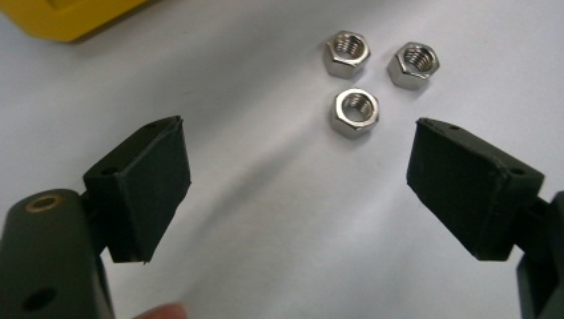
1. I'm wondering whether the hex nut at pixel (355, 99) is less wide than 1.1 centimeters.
No
